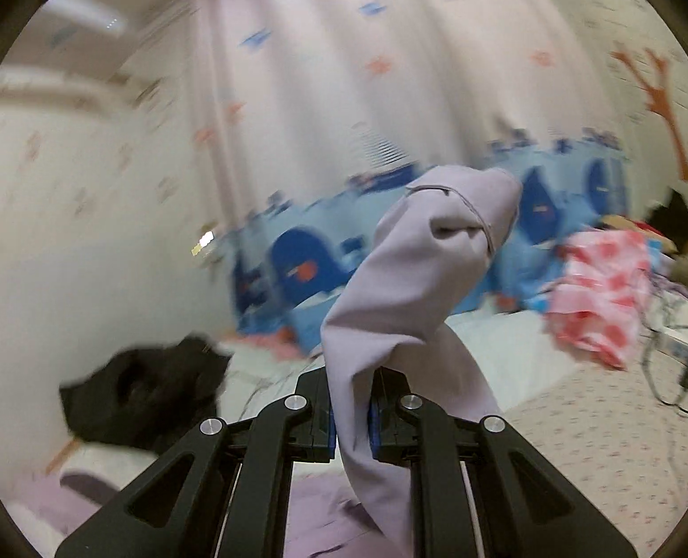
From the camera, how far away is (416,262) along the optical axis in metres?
0.087

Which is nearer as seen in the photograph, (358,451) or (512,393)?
(358,451)

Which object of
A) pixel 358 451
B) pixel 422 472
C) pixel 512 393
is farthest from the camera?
pixel 512 393

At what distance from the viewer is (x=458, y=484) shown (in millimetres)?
43

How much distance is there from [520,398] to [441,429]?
57.0cm

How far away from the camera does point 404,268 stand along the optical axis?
89 mm

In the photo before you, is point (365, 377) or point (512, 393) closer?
point (365, 377)

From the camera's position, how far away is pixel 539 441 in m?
0.357

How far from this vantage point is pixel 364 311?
9.2 centimetres

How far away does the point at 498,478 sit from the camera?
0.043 meters

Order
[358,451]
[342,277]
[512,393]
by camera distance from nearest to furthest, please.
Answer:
1. [358,451]
2. [512,393]
3. [342,277]

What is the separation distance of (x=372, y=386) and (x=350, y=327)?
0.022 meters

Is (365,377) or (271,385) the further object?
(271,385)

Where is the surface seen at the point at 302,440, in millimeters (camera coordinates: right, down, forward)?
(-12, 44, 66)

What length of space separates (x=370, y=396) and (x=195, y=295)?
3.453 ft

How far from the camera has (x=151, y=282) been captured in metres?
0.983

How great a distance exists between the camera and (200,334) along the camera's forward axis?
98.4 centimetres

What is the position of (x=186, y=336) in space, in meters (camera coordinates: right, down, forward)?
(-0.654, 0.239, 1.002)

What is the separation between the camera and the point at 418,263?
0.284ft

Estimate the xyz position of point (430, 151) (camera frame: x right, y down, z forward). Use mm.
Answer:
(222, -327, 632)

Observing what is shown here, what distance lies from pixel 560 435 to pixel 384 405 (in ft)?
1.790

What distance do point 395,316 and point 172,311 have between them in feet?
3.819

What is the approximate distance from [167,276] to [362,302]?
45.25 inches
